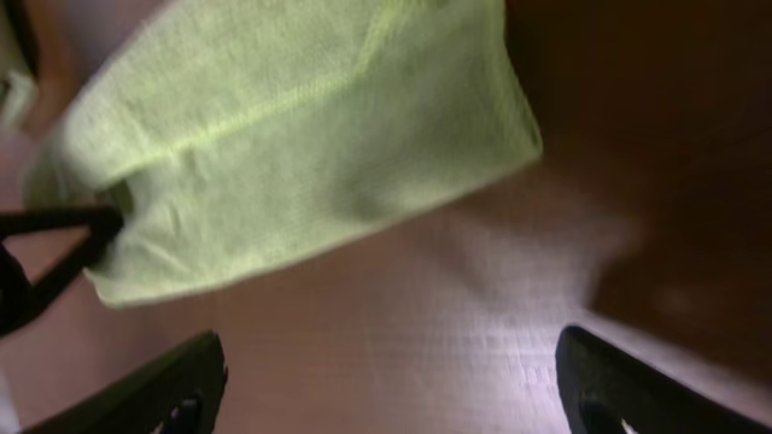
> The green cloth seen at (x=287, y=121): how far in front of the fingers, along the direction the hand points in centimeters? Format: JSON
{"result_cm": 7.1}
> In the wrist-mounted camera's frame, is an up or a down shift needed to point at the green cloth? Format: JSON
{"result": "up"}
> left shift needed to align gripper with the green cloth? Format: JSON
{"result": true}
